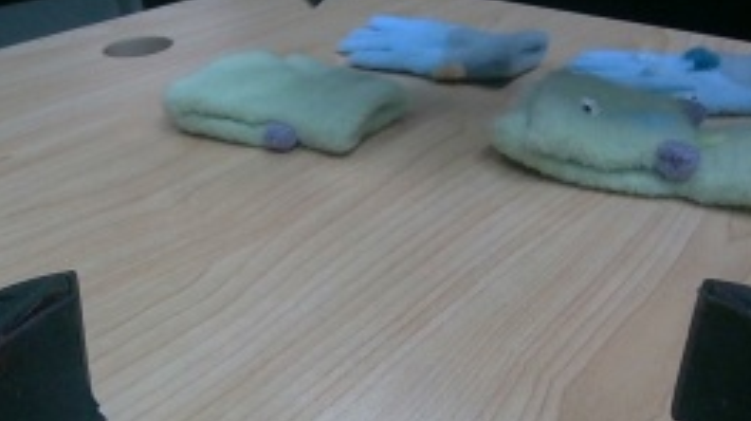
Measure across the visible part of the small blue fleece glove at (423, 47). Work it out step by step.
Real size ~ 12.5 cm
Edges: (346, 39), (538, 61)
Size in the image = sqrt((538 - 346)**2 + (61 - 39)**2) = 193 px
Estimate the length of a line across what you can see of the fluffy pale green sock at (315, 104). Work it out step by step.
Real size ~ 11.6 cm
Edges: (169, 91), (401, 112)
Size in the image = sqrt((401 - 169)**2 + (112 - 91)**2) = 233 px
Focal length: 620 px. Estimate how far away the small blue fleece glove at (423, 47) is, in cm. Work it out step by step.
Distance from the camera = focal length * real size / size in the image = 620 * 12.5 / 193 = 40.2 cm
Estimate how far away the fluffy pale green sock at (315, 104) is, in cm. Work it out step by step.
Distance from the camera = focal length * real size / size in the image = 620 * 11.6 / 233 = 30.9 cm
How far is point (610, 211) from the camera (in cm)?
24.1
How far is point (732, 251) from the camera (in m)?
0.22
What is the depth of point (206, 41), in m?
0.45
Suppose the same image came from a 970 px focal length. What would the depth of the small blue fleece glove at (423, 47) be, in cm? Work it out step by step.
Distance from the camera = focal length * real size / size in the image = 970 * 12.5 / 193 = 62.8 cm
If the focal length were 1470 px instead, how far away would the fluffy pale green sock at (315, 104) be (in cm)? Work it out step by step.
Distance from the camera = focal length * real size / size in the image = 1470 * 11.6 / 233 = 73.2 cm
